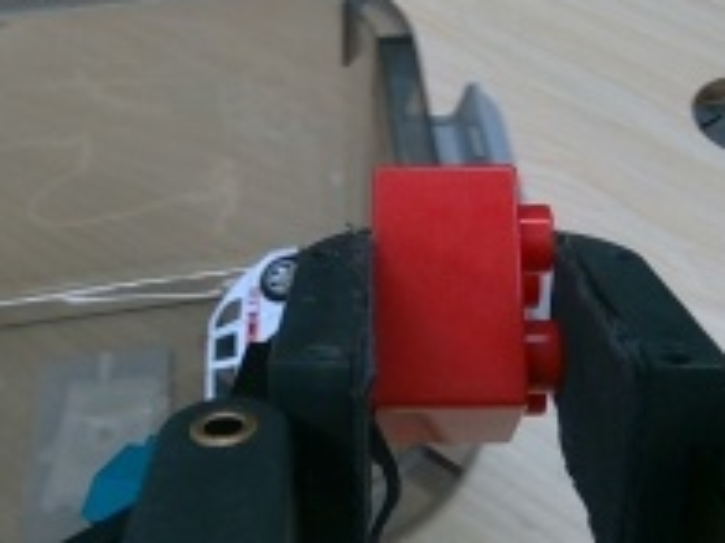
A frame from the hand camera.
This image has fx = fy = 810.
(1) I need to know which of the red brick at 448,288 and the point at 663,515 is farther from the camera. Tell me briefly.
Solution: The red brick at 448,288 is the more distant one.
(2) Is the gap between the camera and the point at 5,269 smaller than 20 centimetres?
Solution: no
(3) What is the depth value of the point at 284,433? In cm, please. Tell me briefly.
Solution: 7.2 centimetres, roughly.
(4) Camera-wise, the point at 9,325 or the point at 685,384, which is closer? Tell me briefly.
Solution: Pretty sure it's the point at 685,384.
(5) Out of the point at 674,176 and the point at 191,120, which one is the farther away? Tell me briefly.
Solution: I think the point at 674,176.
